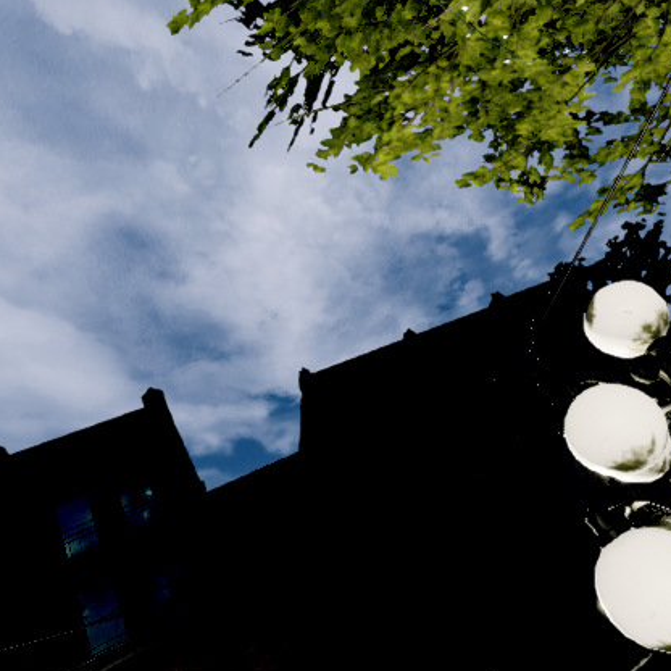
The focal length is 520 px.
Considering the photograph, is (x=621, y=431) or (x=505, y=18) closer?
(x=621, y=431)

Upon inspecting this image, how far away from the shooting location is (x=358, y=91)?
11.8 feet

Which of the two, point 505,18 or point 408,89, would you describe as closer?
point 505,18

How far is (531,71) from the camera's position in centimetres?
359

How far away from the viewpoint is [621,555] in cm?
105

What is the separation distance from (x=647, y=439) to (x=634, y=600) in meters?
0.40

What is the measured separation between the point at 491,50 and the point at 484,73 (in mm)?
197

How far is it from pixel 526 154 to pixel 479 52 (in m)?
1.32

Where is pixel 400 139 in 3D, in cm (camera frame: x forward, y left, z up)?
(415, -52, 152)

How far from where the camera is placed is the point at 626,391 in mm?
1302

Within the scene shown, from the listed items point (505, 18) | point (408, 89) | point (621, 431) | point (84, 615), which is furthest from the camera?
point (84, 615)

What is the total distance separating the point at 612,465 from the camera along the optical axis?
4.16ft

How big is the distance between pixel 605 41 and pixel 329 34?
5.65 ft

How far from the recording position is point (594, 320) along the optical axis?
1.64m

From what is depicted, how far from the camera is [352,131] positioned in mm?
3939

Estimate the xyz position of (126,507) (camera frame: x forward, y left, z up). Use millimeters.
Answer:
(16313, 6592, -5517)

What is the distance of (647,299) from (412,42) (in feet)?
8.24

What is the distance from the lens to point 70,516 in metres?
16.0

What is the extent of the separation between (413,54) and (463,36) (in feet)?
1.07

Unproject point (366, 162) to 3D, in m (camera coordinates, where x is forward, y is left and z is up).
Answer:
(4.30, -0.27, 1.39)

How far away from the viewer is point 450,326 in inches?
896

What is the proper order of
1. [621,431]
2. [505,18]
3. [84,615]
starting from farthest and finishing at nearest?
1. [84,615]
2. [505,18]
3. [621,431]
